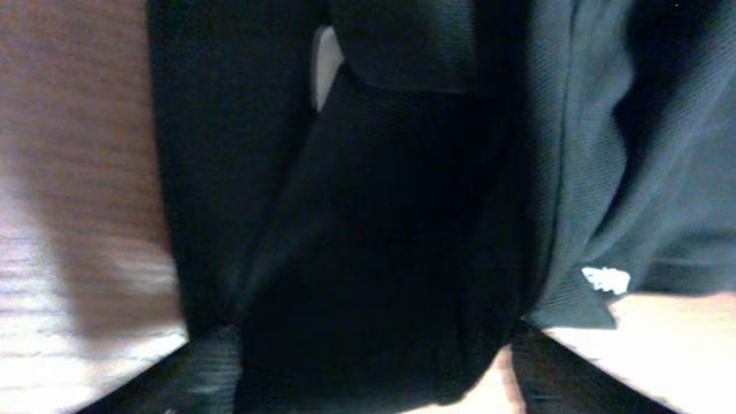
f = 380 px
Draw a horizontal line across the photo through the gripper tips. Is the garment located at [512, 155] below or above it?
above
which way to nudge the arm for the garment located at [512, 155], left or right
right
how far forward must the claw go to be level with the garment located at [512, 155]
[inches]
1.1in
